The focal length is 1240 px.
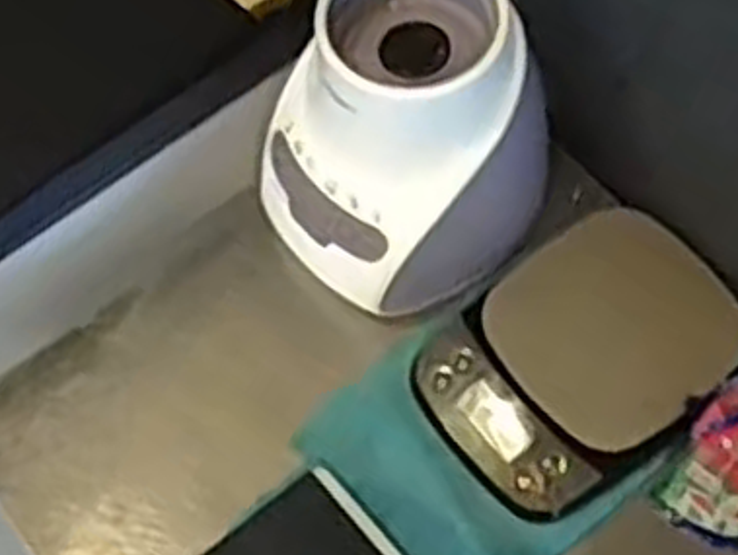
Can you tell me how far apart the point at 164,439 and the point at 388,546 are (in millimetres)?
170

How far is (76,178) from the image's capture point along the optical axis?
2.832 ft

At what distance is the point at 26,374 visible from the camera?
2.745ft

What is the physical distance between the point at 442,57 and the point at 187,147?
23.9 centimetres

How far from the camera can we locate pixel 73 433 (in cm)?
82.0

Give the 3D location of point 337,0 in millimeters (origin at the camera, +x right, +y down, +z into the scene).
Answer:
(-18, -163, 746)

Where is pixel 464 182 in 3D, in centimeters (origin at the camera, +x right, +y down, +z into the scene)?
(5.7, -5.7, 74.6)

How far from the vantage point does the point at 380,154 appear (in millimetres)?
753

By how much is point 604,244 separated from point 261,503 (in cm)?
32.8

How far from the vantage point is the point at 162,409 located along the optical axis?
829mm

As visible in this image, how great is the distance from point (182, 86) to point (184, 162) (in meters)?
0.06

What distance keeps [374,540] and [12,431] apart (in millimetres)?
249

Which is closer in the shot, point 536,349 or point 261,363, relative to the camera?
point 261,363

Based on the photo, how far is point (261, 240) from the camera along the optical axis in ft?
2.82

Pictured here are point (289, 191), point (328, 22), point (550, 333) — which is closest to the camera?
point (328, 22)

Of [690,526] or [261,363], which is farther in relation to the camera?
[261,363]

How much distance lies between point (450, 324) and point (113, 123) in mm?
267

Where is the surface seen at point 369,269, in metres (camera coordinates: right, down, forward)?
(0.000, -0.005, 0.785)

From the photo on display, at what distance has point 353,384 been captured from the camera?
0.82 m

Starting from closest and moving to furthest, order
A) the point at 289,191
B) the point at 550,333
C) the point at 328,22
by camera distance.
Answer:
the point at 328,22
the point at 289,191
the point at 550,333

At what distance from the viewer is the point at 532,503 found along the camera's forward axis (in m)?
0.77

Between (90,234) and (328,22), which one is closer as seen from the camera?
(328,22)

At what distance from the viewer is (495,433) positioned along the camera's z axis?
31.14 inches
